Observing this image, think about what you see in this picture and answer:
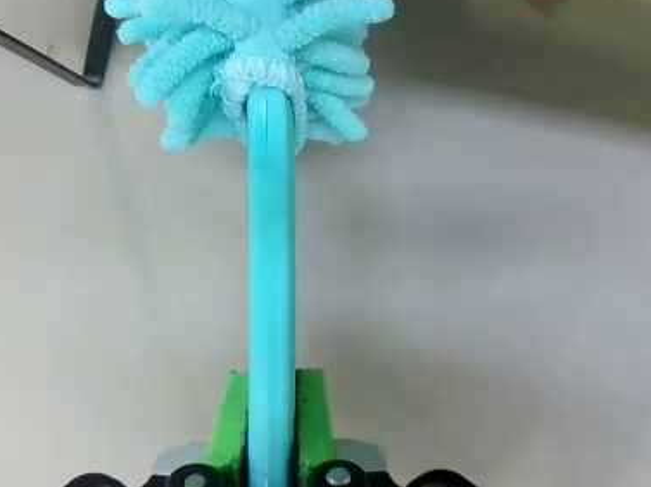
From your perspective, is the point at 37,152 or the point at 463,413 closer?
the point at 463,413

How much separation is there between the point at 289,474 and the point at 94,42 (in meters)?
0.233

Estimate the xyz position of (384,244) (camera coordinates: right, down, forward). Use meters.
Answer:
(0.024, 0.000, 0.258)

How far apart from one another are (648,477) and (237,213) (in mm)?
220

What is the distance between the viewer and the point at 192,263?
0.875 feet

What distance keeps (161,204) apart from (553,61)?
18.3 centimetres

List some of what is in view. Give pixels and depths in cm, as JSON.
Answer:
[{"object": "turquoise duster", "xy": [251, 56], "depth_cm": 12.3}]

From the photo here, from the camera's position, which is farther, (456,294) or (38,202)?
(38,202)

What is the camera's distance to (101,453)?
0.270 meters

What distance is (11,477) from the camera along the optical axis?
275mm

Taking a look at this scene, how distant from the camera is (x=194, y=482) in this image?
0.103m

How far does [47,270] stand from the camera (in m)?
0.274

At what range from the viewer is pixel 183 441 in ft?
0.869

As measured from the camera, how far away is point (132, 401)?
268mm

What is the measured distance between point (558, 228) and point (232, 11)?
0.178m

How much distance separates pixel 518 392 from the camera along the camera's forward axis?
0.250 m

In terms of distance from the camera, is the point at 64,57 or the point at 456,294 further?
the point at 64,57

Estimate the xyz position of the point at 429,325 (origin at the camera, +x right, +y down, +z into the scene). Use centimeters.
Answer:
(4.3, 3.4, 25.5)
